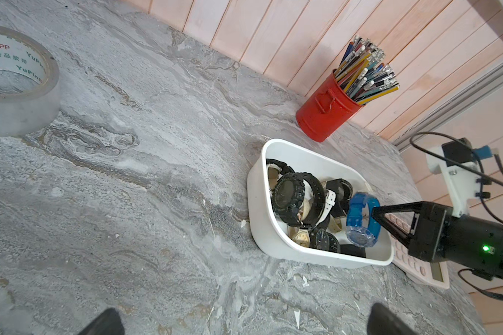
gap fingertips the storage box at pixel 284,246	20.7 cm
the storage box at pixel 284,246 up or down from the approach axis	down
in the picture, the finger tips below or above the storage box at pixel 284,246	below
